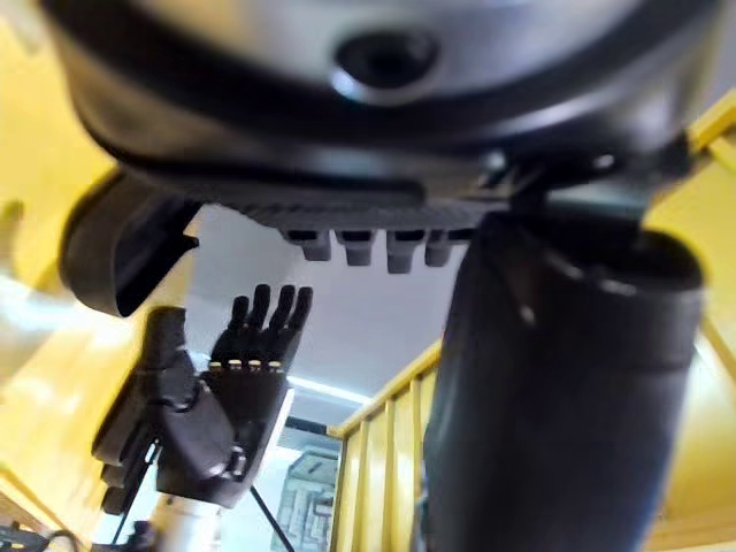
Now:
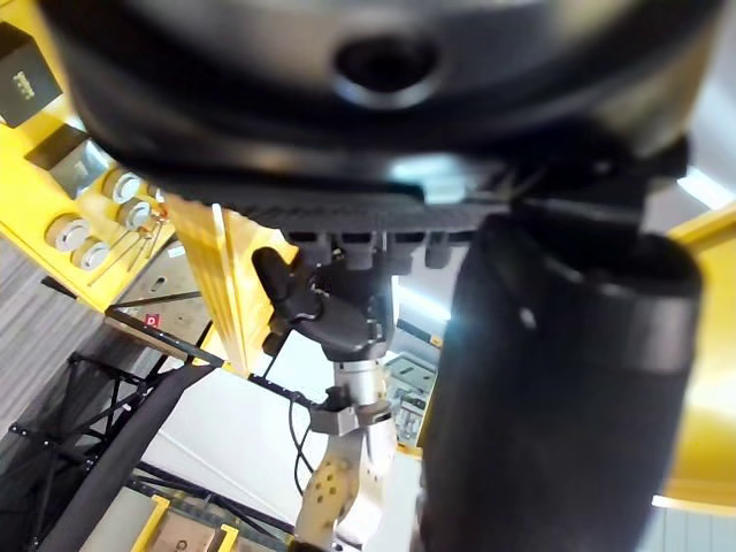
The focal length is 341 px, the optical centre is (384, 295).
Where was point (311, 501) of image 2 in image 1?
out of view
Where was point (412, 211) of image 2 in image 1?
on the gripper
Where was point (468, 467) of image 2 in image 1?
on the gripper
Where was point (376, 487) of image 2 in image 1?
out of view
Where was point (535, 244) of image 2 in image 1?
on the gripper
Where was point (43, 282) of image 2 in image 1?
out of view
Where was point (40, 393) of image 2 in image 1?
out of view
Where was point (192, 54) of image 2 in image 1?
on the gripper
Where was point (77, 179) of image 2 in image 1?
out of view
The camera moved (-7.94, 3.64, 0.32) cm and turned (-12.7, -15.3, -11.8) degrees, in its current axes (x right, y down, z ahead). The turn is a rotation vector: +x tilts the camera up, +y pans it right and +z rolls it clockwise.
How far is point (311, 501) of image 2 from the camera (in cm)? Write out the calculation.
In image 1: out of view, so can't triangulate
Depth ~ 30.8 cm
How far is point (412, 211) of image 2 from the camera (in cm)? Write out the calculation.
In image 1: it moves with the camera, so can't triangulate
Depth ~ 6.2 cm
